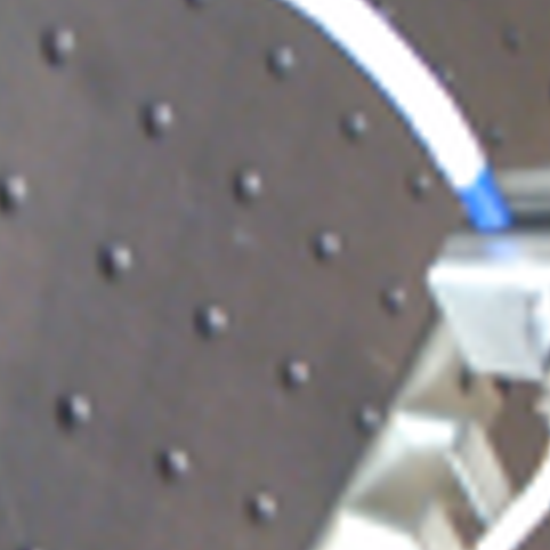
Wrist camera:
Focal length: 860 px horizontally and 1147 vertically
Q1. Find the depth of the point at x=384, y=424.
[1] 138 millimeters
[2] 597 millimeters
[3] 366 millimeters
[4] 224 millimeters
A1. [4]

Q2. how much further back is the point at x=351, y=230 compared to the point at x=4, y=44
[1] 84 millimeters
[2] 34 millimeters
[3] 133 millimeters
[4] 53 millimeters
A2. [4]

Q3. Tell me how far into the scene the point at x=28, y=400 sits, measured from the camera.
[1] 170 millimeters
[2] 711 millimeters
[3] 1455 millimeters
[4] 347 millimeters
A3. [1]

